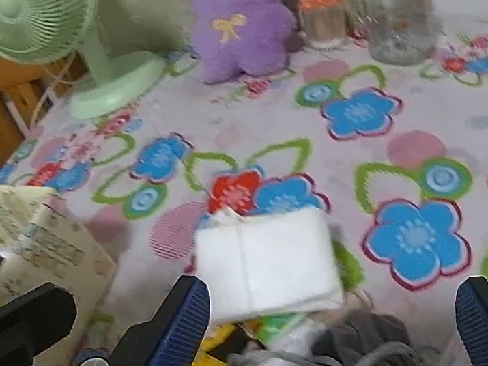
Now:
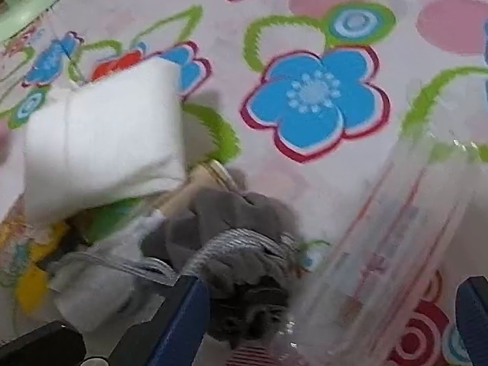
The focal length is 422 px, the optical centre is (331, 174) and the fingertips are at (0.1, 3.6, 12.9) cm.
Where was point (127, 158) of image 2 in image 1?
[302, 288]
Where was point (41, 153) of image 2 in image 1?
[218, 272]
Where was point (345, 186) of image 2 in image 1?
[443, 310]
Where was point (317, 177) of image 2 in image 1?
[423, 302]
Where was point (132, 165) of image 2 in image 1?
[307, 293]
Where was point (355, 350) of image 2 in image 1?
out of view
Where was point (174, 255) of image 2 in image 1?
[344, 355]
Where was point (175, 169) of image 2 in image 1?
[338, 296]
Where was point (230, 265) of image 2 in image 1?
[392, 364]
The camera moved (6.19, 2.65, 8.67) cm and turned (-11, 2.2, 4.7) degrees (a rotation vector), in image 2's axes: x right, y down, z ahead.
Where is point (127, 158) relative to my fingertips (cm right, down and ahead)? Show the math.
Match in image 1: (302, 288)
Lens distortion: too large to triangulate
Estimated depth ≈ 15.9 cm
Right of the camera ≈ -8.4 cm
Down from the camera ≈ -0.6 cm
From the fingertips = (right, down, depth) - fingertips = (-8.4, -0.6, 15.9) - (0.1, 3.6, 12.9) = (-8.5, -4.2, 3.0) cm
Between the fingers? no
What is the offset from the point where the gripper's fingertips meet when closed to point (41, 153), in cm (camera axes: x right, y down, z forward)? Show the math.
Match in image 1: (218, 272)
Lens distortion: too large to triangulate
Estimated depth ≈ 16.7 cm
Right of the camera ≈ -13.9 cm
Down from the camera ≈ -1.0 cm
From the fingertips = (right, down, depth) - fingertips = (-13.9, -1.0, 16.7) - (0.1, 3.6, 12.9) = (-14.0, -4.6, 3.8) cm
Between the fingers? no
